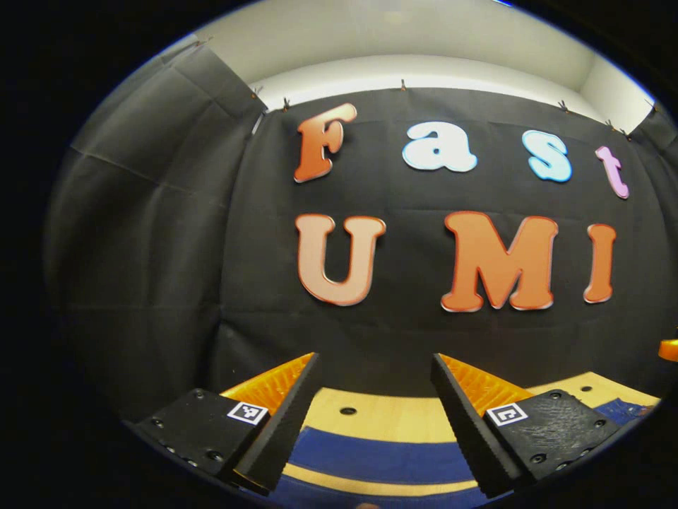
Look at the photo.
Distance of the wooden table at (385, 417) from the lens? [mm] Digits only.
552

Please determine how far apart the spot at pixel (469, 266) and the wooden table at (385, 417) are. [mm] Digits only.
621

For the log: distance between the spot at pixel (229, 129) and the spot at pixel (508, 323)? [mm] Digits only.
1424

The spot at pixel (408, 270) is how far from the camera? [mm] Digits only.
637

